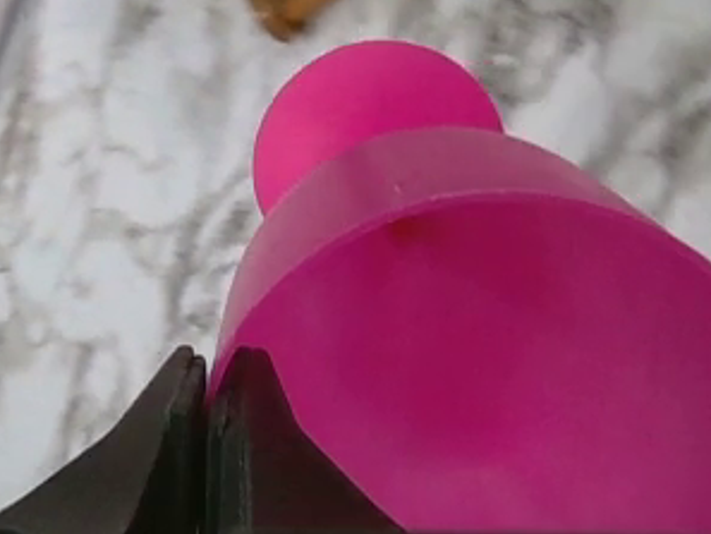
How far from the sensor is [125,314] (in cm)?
59.6

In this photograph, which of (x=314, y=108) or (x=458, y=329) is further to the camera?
(x=314, y=108)

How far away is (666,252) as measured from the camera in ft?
0.483

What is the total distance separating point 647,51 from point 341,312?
30.8cm

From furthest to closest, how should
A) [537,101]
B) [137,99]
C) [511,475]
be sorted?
1. [137,99]
2. [537,101]
3. [511,475]

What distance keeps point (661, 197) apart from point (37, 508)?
0.403 m

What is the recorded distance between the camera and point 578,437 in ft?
0.582

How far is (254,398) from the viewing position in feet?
0.378

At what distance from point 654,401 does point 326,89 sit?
0.456 feet

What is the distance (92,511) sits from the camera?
3.17 inches

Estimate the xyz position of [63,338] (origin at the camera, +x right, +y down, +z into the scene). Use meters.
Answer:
(-0.199, 0.049, 0.624)

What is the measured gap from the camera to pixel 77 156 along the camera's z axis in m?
0.608

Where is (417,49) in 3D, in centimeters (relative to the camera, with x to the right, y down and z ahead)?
(1.7, -6.1, 26.5)

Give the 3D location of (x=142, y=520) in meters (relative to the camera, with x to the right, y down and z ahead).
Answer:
(-0.019, 0.022, 0.081)

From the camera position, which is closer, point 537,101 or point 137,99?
point 537,101

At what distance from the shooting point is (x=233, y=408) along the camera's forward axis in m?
0.112

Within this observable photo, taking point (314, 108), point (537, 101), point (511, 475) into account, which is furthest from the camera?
point (537, 101)

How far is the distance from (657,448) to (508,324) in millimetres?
37

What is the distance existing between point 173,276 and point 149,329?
0.130 ft

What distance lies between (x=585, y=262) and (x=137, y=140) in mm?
456

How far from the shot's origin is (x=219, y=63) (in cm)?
55.2

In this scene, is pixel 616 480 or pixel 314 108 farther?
pixel 314 108

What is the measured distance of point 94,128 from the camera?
23.61 inches
